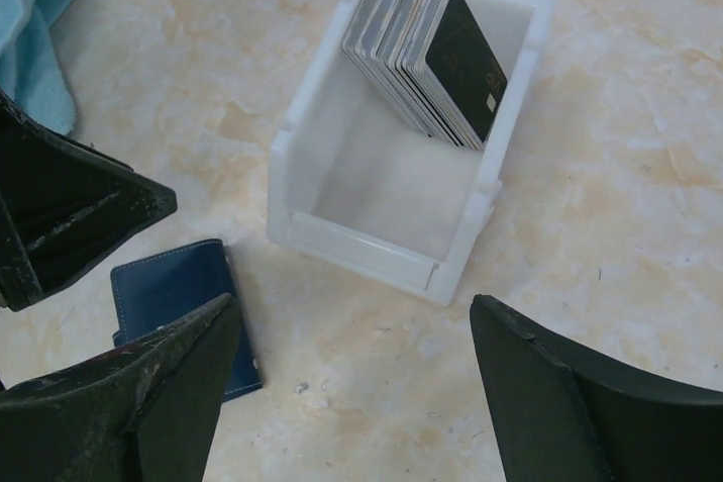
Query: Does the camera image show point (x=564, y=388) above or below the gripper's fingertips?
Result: Below.
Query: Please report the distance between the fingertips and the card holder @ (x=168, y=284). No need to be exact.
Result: ~0.19 meters.
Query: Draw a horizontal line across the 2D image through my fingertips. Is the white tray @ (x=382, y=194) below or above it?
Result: Above.
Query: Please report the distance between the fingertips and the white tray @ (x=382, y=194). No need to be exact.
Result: ~0.17 meters.
